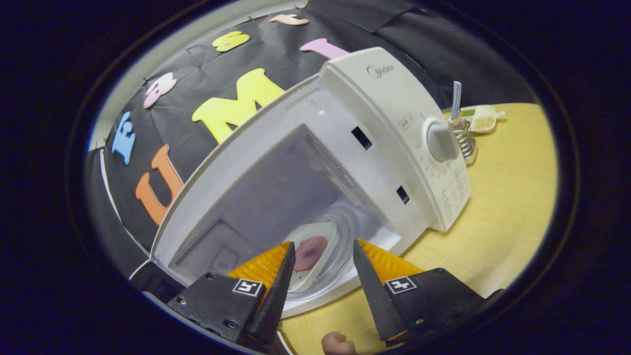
Input: Work out how far the surface at x=399, y=184 is from the surface at x=415, y=264.
Output: 13.1 cm
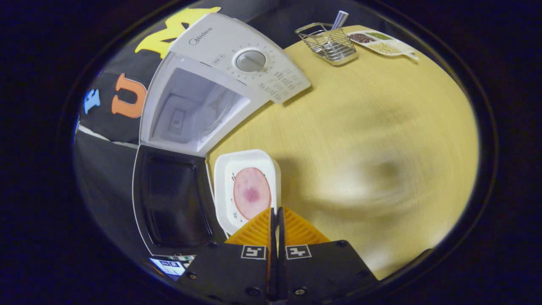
Input: Work out how far the surface at x=327, y=76 is from the surface at x=285, y=55.
Output: 11.1 cm
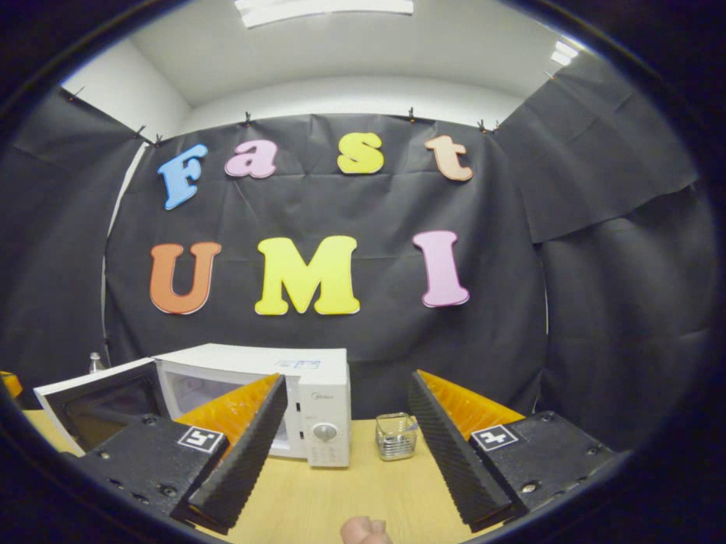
Input: Work out how far the surface at x=447, y=315 is from the surface at x=391, y=233.
Output: 39.1 cm
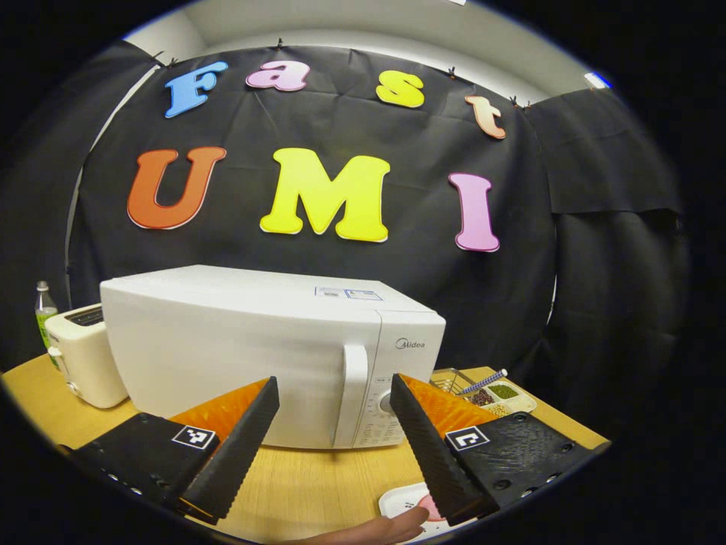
Input: Work out how far the surface at x=327, y=354 is from the surface at x=376, y=266.
Output: 46.6 cm
